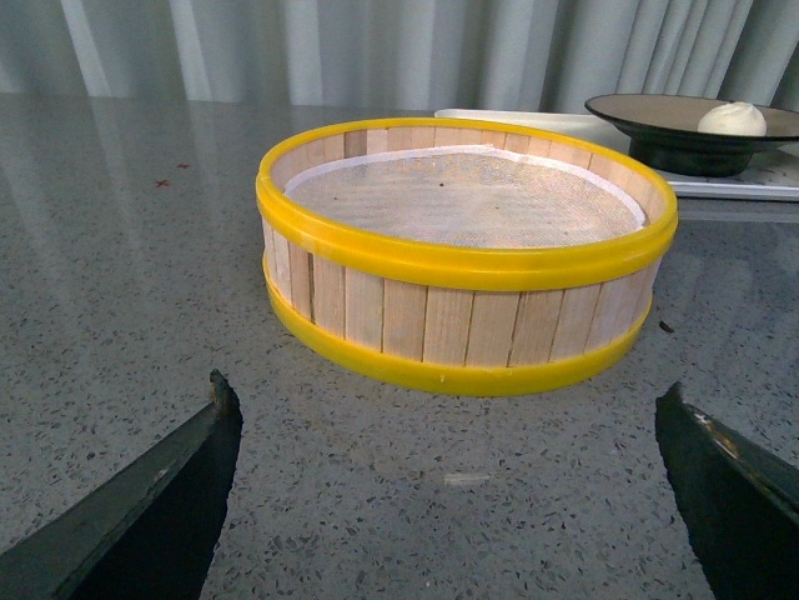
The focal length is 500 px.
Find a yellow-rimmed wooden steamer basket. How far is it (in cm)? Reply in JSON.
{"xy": [422, 315], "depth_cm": 19.3}
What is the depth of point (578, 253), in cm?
18.6
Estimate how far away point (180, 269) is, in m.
0.291
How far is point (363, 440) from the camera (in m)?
0.188
